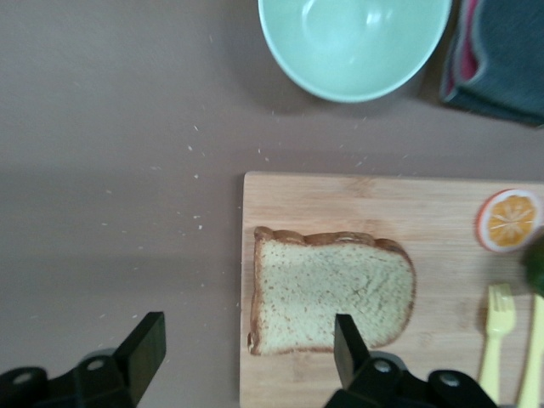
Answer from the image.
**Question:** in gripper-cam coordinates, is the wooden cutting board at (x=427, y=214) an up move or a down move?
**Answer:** up

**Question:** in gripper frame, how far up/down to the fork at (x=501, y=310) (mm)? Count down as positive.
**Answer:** 53

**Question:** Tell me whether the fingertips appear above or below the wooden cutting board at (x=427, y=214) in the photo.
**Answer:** below

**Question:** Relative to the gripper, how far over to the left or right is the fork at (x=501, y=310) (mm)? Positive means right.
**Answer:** 222

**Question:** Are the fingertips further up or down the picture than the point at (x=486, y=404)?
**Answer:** up

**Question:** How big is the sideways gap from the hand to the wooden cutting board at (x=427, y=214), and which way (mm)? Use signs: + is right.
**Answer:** 144

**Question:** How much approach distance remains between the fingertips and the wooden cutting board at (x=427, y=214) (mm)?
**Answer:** 122

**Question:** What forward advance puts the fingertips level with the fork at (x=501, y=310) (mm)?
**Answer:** 130

